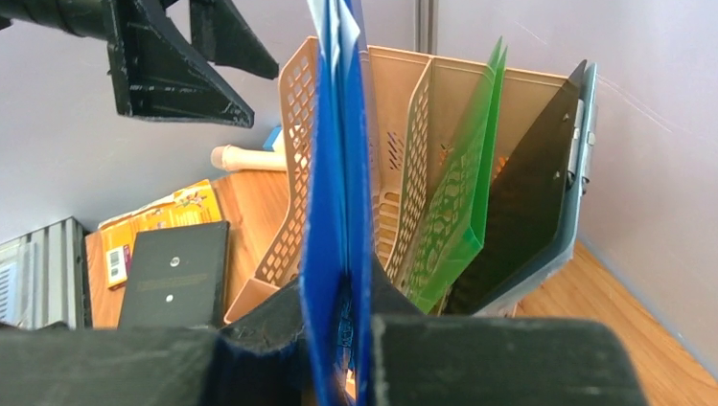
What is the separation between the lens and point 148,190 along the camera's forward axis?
781mm

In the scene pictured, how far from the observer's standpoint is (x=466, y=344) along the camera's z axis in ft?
0.108

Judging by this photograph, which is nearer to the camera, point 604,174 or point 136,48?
point 136,48

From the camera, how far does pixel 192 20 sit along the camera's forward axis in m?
0.342

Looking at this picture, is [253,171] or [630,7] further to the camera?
[253,171]

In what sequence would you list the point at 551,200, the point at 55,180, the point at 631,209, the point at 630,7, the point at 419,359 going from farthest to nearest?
the point at 55,180 → the point at 631,209 → the point at 630,7 → the point at 551,200 → the point at 419,359

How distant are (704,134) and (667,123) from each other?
36mm

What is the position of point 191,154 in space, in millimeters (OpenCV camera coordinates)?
(-312, -90, 767)

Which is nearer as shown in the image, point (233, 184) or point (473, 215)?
point (473, 215)

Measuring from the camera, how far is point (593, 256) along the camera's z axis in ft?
1.947

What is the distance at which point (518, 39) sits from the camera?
56.8 cm

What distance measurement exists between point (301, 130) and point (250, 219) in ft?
0.715

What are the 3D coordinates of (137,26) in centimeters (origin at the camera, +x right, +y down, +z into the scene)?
(-13.2, -10.5, 24.5)

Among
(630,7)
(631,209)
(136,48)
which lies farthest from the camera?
(631,209)

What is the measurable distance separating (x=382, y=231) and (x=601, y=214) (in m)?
0.312

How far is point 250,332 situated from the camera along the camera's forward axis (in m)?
0.072

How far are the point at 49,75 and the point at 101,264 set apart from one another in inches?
11.81

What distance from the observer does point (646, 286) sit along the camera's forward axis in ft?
1.739

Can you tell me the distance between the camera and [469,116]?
0.460 metres

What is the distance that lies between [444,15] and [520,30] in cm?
19.6

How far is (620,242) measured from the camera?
0.542 metres

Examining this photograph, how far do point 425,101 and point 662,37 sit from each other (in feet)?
0.782

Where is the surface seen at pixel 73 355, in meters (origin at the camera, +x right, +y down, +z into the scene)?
(-0.023, 0.012, 0.033)
